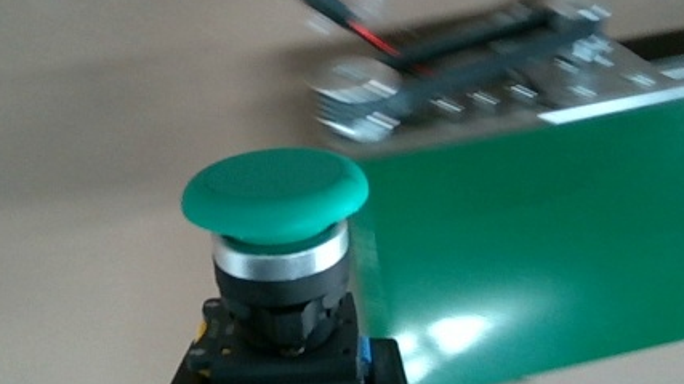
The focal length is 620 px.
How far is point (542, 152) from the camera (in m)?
0.24
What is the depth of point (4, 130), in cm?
27.0
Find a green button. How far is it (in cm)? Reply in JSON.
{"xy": [282, 196], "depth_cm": 12.0}
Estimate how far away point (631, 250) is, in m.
0.27
